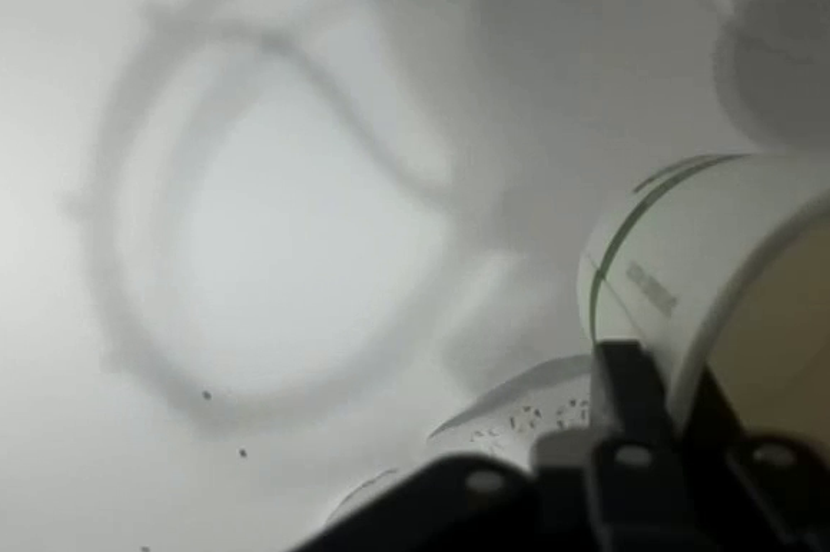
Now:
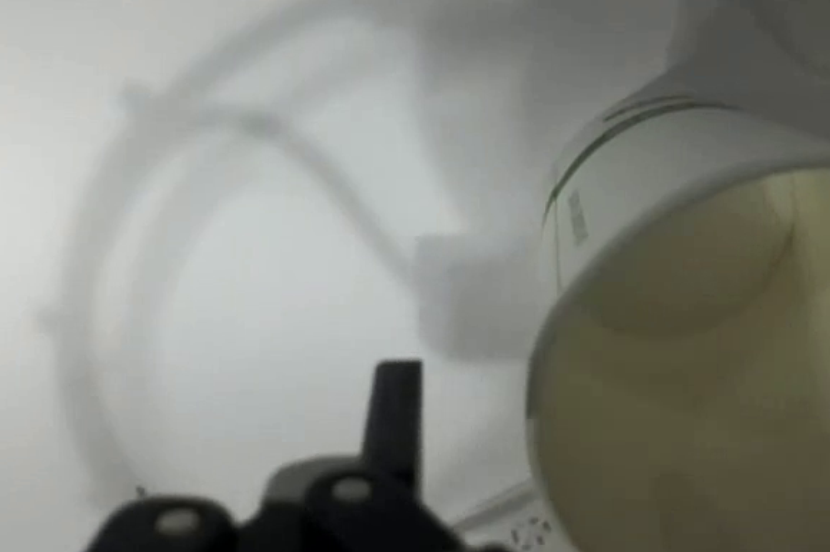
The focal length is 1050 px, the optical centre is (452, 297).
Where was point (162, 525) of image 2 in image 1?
on the gripper
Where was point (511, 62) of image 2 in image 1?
[503, 39]
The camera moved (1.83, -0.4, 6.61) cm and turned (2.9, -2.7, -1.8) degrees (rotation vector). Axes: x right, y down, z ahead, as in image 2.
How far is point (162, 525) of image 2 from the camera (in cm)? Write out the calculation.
Same point in image 1: it moves with the camera, so can't triangulate
Depth ≈ 11.1 cm
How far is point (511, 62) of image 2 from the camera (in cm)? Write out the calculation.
Same point in image 1: (503, 39)
Lens distortion: small
Corrected for the turn = (503, 39) rotated by (-2.9, 2.7, 1.8) degrees = (559, 96)
Parallax in x = 559 - 511 = 48 px
Pixels from centre = 559 - 452 = 107 px
Depth = (focal length × move right - pixels from centre × move ahead) / parallax = (1050 × 1.83 - 107 × 6.61) / 48 = (1921.5 - 707.27) / 48 = 1214.23 / 48 = 25.3 cm
